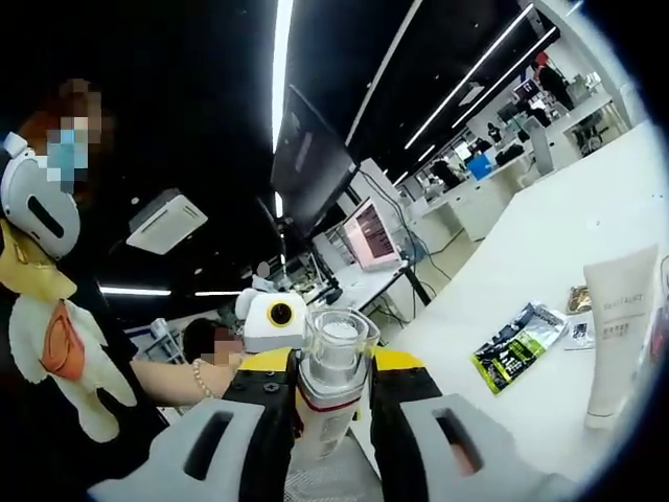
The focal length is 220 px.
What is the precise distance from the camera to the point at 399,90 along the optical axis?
117.89 inches

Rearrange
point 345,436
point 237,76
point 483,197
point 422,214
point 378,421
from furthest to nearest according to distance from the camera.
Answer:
point 422,214, point 483,197, point 237,76, point 345,436, point 378,421

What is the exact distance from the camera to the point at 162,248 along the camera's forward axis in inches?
96.23

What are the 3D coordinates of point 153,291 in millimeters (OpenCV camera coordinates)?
(-3517, 774, 3291)

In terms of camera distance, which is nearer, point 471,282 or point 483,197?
point 471,282

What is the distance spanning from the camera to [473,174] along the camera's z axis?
2.245m

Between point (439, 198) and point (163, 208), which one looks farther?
point (439, 198)

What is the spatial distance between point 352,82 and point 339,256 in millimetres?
3909

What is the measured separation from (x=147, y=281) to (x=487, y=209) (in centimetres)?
564.2

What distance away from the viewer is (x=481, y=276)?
1.643ft

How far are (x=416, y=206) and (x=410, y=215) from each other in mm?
217

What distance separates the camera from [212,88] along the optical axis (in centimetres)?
139.7

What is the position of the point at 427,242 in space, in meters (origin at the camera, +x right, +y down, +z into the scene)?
(1.624, -0.170, 3.498)

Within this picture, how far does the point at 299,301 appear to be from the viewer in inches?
9.17

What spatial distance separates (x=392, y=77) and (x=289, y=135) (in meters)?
3.196

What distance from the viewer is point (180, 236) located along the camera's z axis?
2.591 meters

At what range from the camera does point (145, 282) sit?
3145mm
